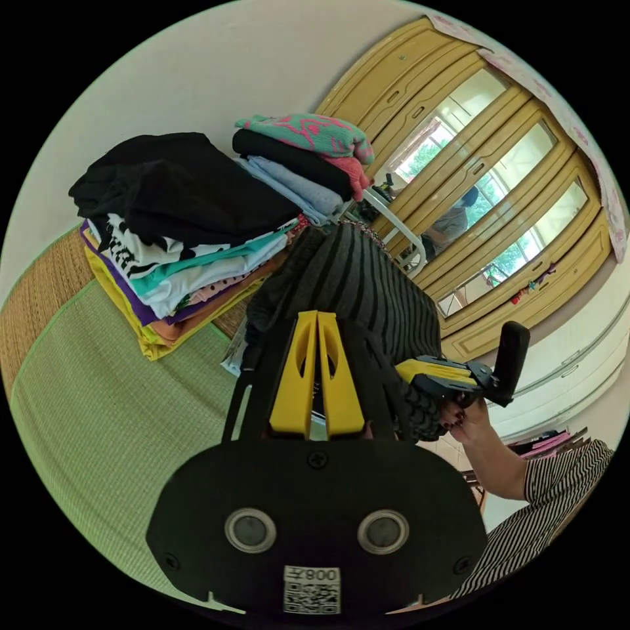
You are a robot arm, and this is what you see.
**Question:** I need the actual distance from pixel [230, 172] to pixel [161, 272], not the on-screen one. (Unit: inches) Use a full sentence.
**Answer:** The actual distance between pixel [230, 172] and pixel [161, 272] is close to 10.4 inches.

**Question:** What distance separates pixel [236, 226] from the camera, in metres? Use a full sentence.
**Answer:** Pixel [236, 226] has a depth from the camera of 0.238 metres.

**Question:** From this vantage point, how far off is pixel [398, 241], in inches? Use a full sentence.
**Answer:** The depth of pixel [398, 241] is 43.7 inches.

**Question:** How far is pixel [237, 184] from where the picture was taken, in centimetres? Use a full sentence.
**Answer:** Pixel [237, 184] is at a depth of 27.9 centimetres.

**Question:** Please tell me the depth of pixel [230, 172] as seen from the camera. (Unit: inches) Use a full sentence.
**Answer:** Relative to the camera, pixel [230, 172] sits at a depth of 10.9 inches.

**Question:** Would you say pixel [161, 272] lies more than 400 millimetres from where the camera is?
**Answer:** No

